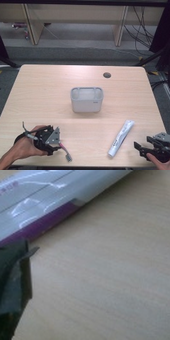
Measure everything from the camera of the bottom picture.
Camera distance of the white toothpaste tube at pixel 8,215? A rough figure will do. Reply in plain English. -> The distance between the camera and the white toothpaste tube at pixel 8,215 comes out to 149 millimeters.
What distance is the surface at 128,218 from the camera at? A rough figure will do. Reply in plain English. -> The surface at 128,218 has a depth from the camera of 158 millimeters.
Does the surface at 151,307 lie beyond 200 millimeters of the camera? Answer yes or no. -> No.
